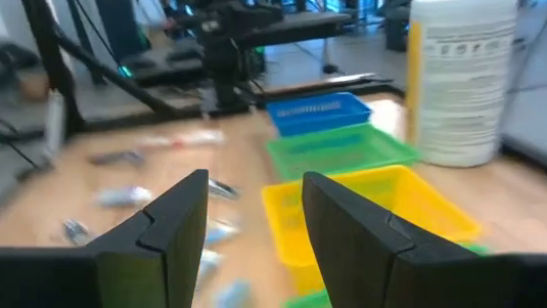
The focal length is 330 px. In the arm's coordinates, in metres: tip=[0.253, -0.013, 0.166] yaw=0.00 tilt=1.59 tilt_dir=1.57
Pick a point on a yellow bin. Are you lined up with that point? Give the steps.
Yellow bin: at (391, 185)
Spot straight below the gripper: below the image
Gap right in the image ≈ 0.134 m
Gap up in the image ≈ 0.206 m
Image right, in the arm's axes = (cos(yaw), sin(yaw)) = (cos(0.00), sin(0.00)) = (1.000, 0.000)
Image up, in the arm's axes = (-sin(yaw), cos(yaw)) = (0.000, 1.000)
Move = gap right * image right + gap up * image up = 0.134 * (1.000, 0.000) + 0.206 * (0.000, 1.000) = (0.134, 0.206) m
New position = tip + move = (0.253, -0.013) + (0.134, 0.206) = (0.387, 0.193) m
Length of the move = sqrt(0.134^2 + 0.206^2) = 0.246 m
Lined up (within 0.02 m)? 0.246 >= 0.02, so no
